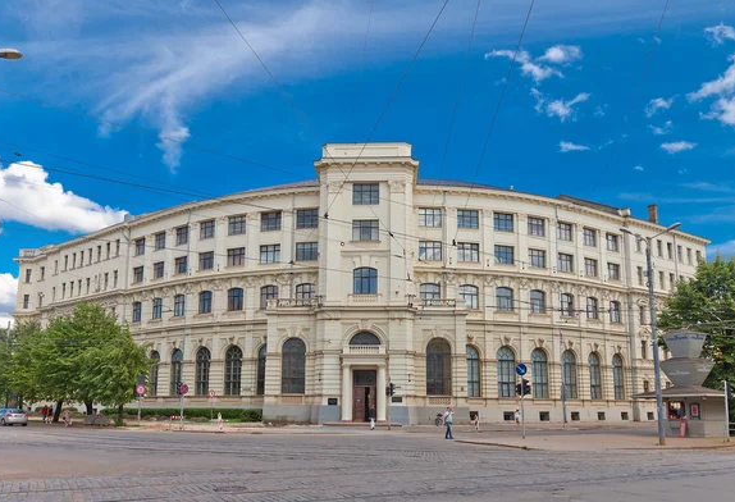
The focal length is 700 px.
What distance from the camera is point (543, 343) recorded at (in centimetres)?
6040

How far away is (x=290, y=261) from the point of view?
59054 millimetres

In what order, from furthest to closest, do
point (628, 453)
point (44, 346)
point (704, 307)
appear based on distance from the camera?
point (44, 346) > point (704, 307) > point (628, 453)

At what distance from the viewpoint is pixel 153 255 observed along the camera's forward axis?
226 feet

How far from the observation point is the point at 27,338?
59.4m

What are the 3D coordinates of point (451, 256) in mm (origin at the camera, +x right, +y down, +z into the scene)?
(7127, 491, 59036)

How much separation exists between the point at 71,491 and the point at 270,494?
157 inches

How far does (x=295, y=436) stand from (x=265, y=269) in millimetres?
24155

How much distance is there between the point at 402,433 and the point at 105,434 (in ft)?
54.7

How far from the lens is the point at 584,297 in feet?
209

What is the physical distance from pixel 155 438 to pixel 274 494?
852 inches

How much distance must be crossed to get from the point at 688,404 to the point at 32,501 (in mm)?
33400

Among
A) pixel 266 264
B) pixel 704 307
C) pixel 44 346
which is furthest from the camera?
pixel 266 264

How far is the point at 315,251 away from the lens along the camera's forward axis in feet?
193

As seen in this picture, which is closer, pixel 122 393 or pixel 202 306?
pixel 122 393

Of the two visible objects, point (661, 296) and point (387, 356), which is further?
point (661, 296)

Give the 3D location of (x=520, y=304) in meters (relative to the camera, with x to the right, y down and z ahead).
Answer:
(13.31, 4.62, 60.41)

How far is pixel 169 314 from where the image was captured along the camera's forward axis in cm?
6568

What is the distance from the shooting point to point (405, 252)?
5430 cm

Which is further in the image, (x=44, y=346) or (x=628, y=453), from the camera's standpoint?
(x=44, y=346)

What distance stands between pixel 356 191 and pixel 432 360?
47.8 feet

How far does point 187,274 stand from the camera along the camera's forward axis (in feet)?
212

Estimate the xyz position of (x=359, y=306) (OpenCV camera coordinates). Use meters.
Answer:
(-0.62, 4.16, 51.93)
